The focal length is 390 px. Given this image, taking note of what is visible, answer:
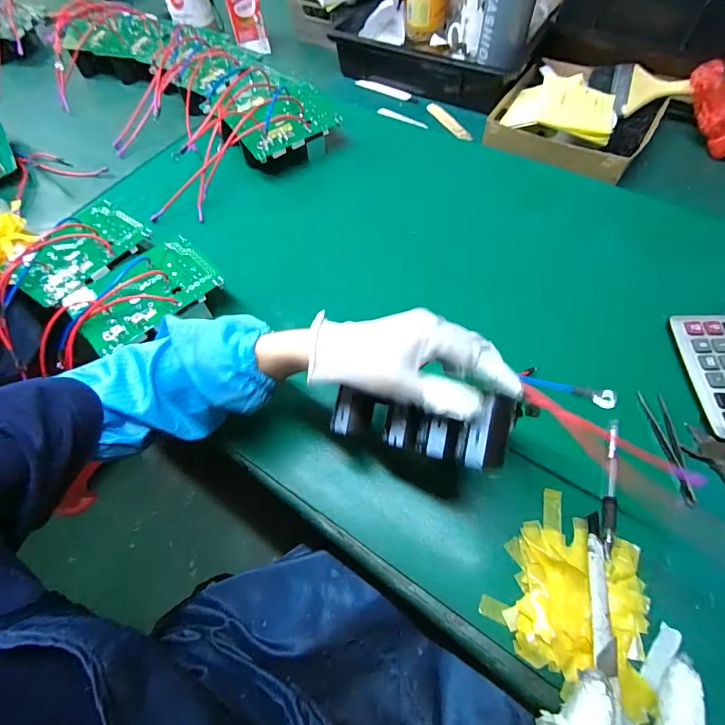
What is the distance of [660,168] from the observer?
59.7 centimetres

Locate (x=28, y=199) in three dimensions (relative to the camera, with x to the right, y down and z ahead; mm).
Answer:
(-547, -267, 642)

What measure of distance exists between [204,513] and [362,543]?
924mm

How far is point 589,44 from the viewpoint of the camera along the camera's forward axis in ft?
2.174

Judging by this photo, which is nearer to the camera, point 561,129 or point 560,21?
point 561,129

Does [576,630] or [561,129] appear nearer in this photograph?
[576,630]

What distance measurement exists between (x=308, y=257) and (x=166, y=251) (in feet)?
0.684

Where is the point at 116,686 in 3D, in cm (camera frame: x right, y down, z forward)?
(-11.2, 14.7, 17.8)

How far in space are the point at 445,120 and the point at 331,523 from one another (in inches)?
27.32

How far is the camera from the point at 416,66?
726 mm

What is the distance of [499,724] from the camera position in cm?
33.6

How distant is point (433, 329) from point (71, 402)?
0.274 metres

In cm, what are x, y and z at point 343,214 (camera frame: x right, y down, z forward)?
(-3.0, -24.0, 63.5)

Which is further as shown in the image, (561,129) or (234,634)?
(561,129)

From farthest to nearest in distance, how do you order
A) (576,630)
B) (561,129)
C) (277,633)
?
(561,129)
(277,633)
(576,630)

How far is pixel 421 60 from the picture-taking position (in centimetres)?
71.2

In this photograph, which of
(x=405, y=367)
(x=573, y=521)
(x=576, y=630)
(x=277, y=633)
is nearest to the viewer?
(x=405, y=367)

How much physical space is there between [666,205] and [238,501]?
1166 millimetres

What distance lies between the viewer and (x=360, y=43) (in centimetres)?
71.9

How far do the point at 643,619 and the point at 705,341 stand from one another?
297mm

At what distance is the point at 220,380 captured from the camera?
0.310 metres

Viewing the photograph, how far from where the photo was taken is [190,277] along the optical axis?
470mm

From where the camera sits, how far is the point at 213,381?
1.019 feet
